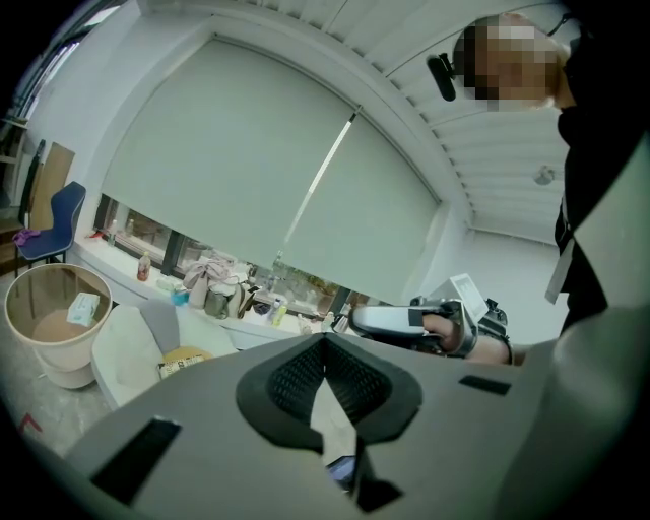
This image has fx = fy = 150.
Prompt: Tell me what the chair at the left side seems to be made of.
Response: Mostly plastic

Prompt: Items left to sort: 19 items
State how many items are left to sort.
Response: There are 19 items left to sort.

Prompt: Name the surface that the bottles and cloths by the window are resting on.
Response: A white windowsill

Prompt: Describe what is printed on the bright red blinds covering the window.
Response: The blinds are not bright red; they are a plain pale grey-green with no visible print.

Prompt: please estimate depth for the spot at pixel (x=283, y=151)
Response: approx. 1.02 m

